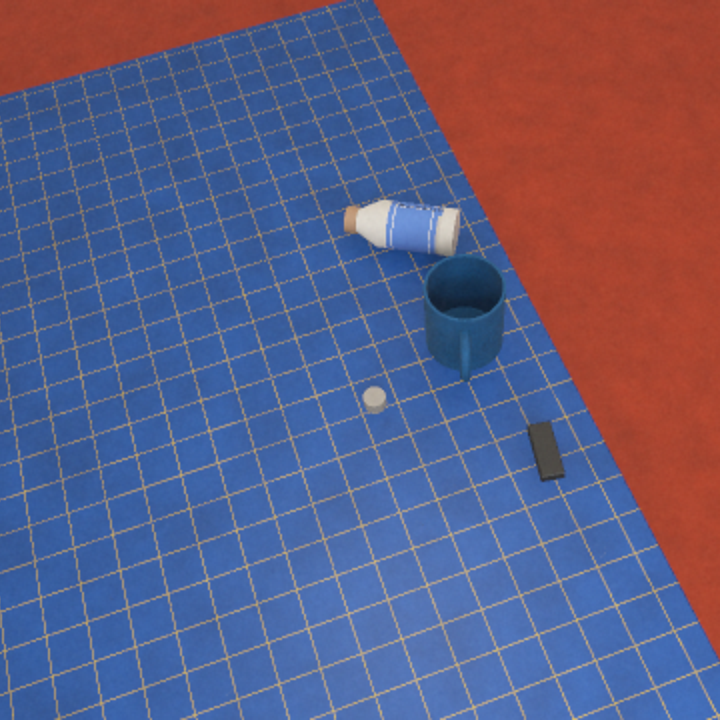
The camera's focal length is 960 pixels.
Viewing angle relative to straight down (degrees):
32°
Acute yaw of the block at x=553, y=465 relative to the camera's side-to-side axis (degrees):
82°
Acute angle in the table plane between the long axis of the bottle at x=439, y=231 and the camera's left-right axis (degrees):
13°
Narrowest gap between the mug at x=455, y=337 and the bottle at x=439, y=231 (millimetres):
56 millimeters
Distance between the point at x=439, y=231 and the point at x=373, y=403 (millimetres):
207 millimeters
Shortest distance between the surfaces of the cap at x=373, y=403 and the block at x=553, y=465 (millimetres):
144 millimeters
